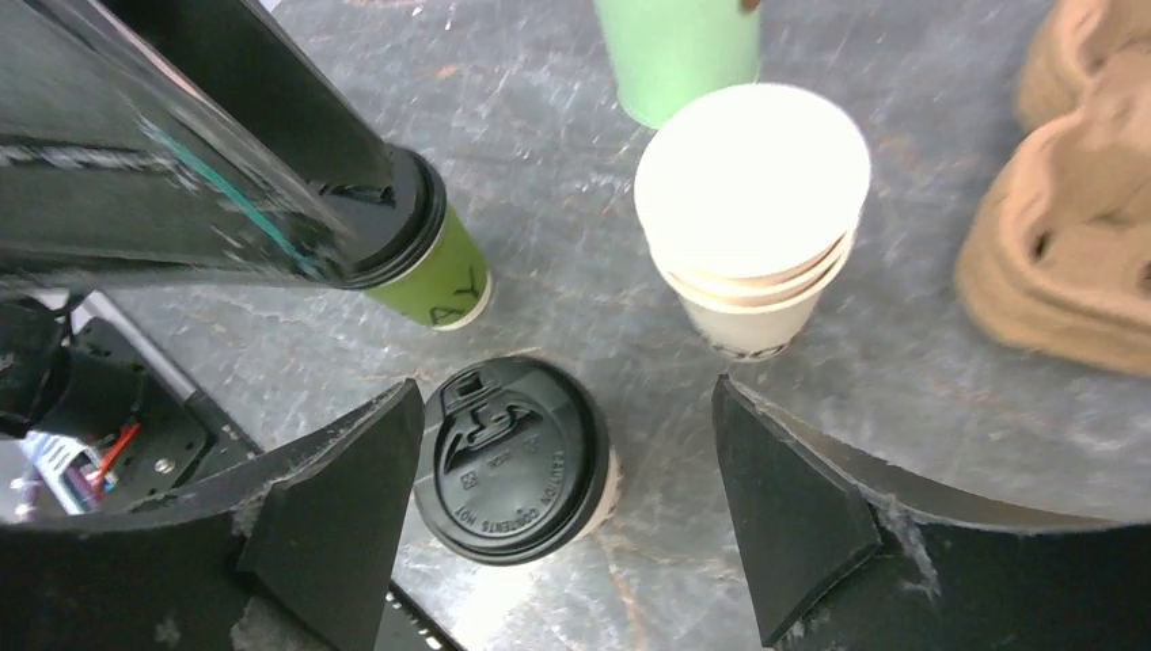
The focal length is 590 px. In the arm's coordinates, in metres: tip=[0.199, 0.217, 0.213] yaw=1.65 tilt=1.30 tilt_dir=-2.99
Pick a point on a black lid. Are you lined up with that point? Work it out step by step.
Black lid: at (513, 455)
Spot straight below the gripper: (674, 495)
Offset right in the image ≈ -0.051 m
Offset up in the image ≈ 0.004 m
Image right, in the arm's axes = (cos(yaw), sin(yaw)) = (cos(1.65), sin(1.65)) = (-0.079, 0.997)
Image up, in the arm's axes = (-sin(yaw), cos(yaw)) = (-0.997, -0.079)
Move = offset right × image right + offset up × image up = -0.051 × (-0.079, 0.997) + 0.004 × (-0.997, -0.079) = (0.000, -0.051) m
Target = tip + move = (0.199, 0.217) + (0.000, -0.051) = (0.199, 0.166) m
Length of the move = √(0.000² + (-0.051)²) = 0.051 m
Lined up (within 0.02 m)? 0.051 ≥ 0.02, so no
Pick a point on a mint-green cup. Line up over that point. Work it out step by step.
Mint-green cup: at (682, 44)
Spot straight below the gripper: (674, 495)
Offset right in the image ≈ 0.033 m
Offset up in the image ≈ 0.256 m
Image right, in the arm's axes = (cos(yaw), sin(yaw)) = (cos(1.65), sin(1.65)) = (-0.079, 0.997)
Image up, in the arm's axes = (-sin(yaw), cos(yaw)) = (-0.997, -0.079)
Move = offset right × image right + offset up × image up = 0.033 × (-0.079, 0.997) + 0.256 × (-0.997, -0.079) = (-0.258, 0.013) m
Target = tip + move = (0.199, 0.217) + (-0.258, 0.013) = (-0.059, 0.230) m
Length of the move = √((-0.258)² + 0.013²) = 0.258 m
Lined up before moving (within 0.02 m)? 0.258 ≥ 0.02, so no
